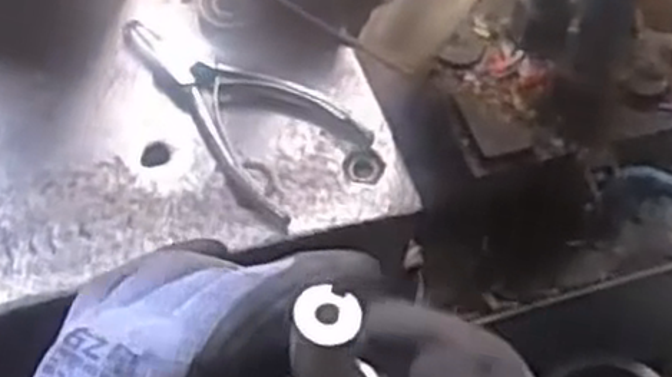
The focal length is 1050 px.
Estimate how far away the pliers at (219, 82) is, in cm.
53.6
